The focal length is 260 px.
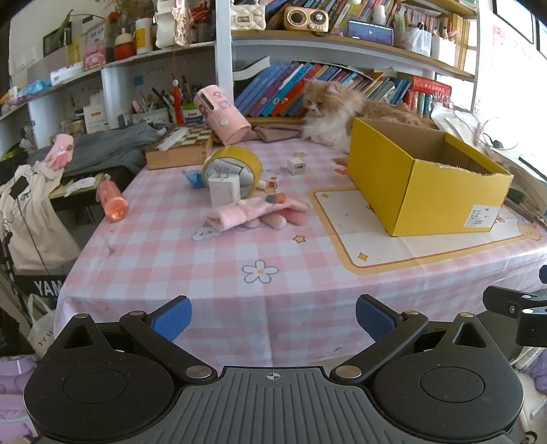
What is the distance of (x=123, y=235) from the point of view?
0.330m

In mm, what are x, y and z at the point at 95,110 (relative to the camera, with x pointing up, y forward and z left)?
(441, 659, 633)

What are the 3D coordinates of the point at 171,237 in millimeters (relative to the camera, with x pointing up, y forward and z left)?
(-3, 327, 141)

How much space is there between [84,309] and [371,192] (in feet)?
1.482

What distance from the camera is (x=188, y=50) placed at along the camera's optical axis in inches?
25.12

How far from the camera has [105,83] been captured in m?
0.584

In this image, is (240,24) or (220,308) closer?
(220,308)

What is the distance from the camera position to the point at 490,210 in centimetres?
31.3

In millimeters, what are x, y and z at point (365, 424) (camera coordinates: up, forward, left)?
(-40, 41, -19)

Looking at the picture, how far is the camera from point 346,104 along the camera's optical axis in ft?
1.945

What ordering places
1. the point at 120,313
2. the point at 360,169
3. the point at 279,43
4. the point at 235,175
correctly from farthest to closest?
the point at 279,43 → the point at 360,169 → the point at 235,175 → the point at 120,313

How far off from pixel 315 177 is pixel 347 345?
30.7 centimetres

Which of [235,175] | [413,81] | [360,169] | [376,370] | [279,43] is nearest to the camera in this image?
[376,370]

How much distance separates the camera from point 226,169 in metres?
0.362

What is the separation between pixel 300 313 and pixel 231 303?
3.03 inches

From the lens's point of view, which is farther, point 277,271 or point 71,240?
point 71,240

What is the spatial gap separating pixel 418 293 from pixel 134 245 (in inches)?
14.98

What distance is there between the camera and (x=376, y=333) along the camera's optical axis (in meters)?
0.108

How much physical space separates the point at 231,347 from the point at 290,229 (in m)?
0.176

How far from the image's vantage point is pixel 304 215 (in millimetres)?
356

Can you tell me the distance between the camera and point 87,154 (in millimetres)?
514

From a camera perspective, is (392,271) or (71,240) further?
(71,240)

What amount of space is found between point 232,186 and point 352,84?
64.6 cm
